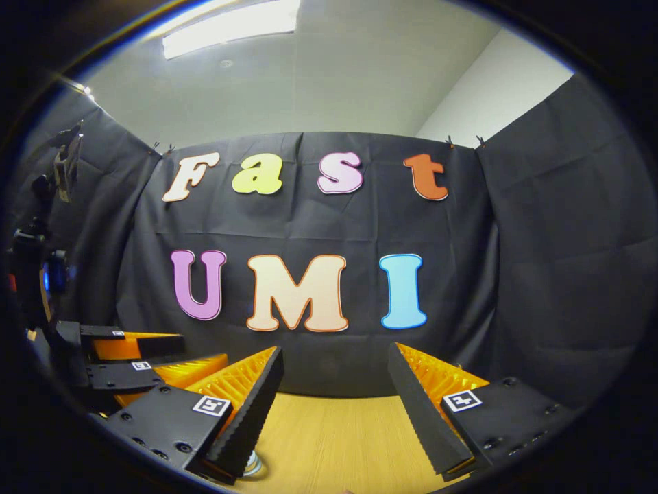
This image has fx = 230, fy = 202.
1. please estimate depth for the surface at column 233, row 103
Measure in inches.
Around 73.7in.
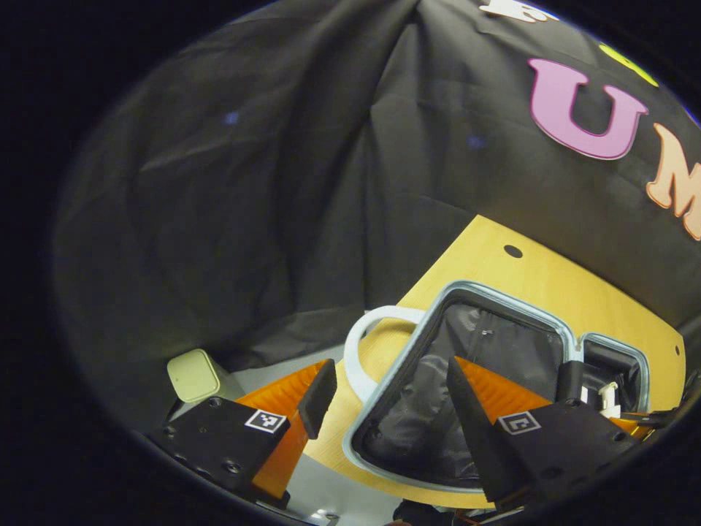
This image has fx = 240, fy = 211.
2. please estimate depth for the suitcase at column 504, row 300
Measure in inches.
Around 11.1in.
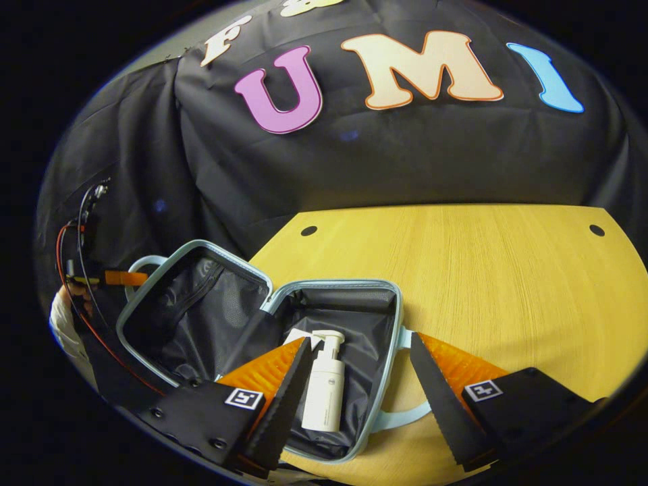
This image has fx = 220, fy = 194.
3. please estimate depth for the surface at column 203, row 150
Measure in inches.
Around 28.3in.
